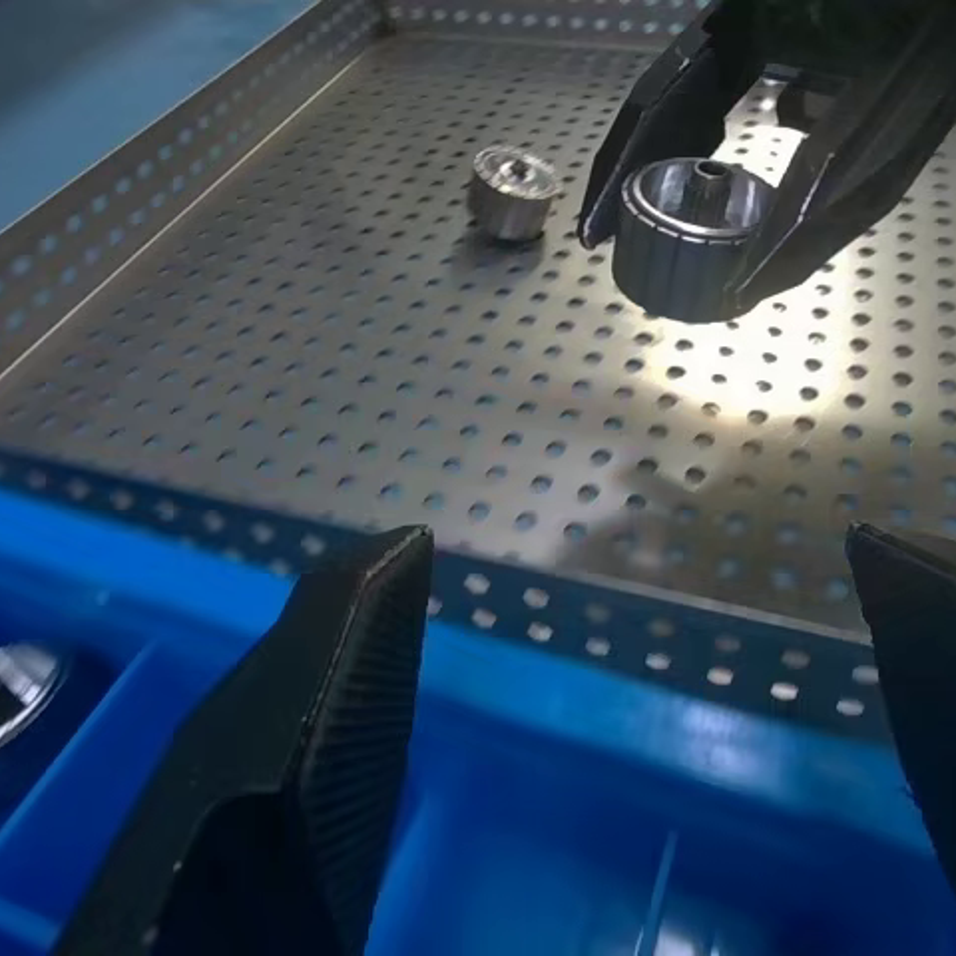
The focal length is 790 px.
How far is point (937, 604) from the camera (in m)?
0.081
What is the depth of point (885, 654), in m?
0.093
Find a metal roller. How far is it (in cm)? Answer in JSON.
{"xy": [690, 218], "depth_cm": 16.9}
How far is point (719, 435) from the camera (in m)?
0.252
